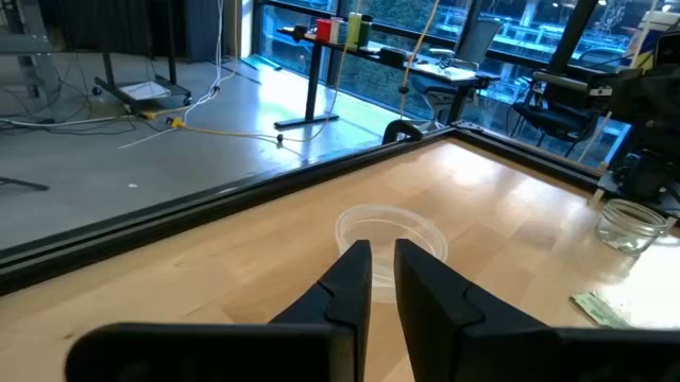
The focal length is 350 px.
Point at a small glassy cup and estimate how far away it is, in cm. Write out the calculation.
Pixel: (631, 225)
Edge pixels: (619, 250), (641, 205)
Size in pixels = sqrt((641 - 619)^2 + (250 - 205)^2) = 50 px
Physical size ≈ 7.3 cm
Distance from the camera = focal length * physical size / size in pixels = 350 * 7.3 / 50 = 51.1 cm
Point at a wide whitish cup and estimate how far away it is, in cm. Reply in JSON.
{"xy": [388, 229], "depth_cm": 37.5}
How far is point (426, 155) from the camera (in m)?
0.678
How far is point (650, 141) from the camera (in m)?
0.573
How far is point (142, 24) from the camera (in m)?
3.471
